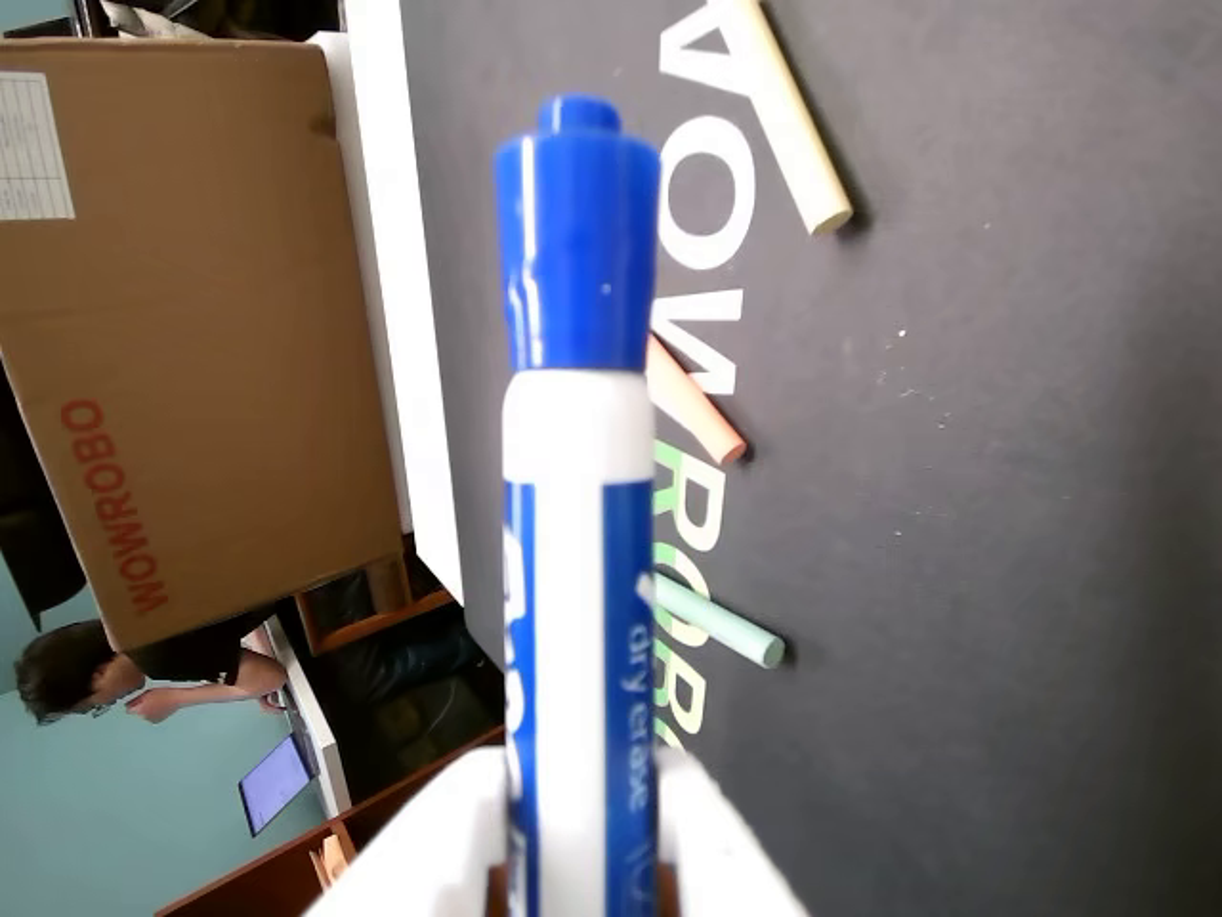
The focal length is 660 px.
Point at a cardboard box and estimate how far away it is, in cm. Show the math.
Location: (191, 344)
Endpoints: (136, 40), (230, 615)
Size in pixels = sqrt((230 - 136)^2 + (615 - 40)^2) = 583 px
Real size ≈ 40.3 cm
Distance = focal length * real size / size in pixels = 660 * 40.3 / 583 = 45.6 cm
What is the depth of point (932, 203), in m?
0.135
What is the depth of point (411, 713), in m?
2.181
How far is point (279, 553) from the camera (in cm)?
54.4
